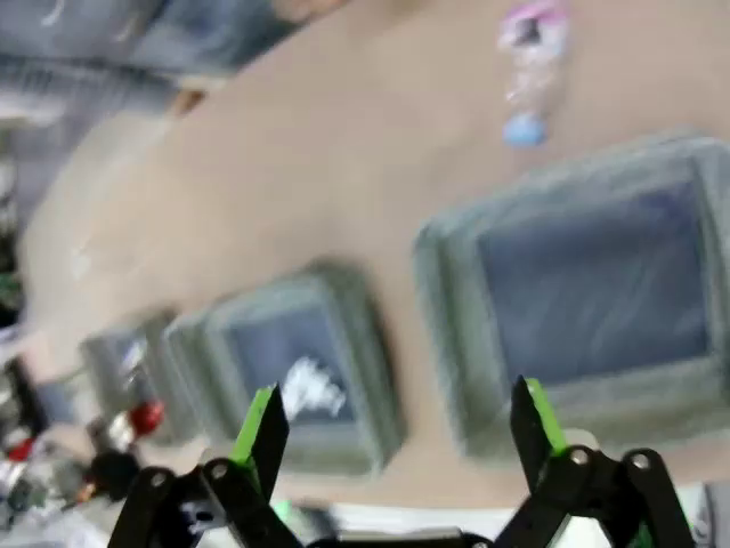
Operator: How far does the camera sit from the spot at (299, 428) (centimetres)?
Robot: approximately 55.1 centimetres
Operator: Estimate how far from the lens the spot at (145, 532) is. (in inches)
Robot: approximately 2.8 inches
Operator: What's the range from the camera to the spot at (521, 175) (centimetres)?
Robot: approximately 35.1 centimetres
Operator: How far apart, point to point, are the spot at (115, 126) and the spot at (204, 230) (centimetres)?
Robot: approximately 204.0 centimetres
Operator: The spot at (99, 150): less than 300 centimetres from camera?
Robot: yep
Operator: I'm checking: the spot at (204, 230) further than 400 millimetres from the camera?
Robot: yep
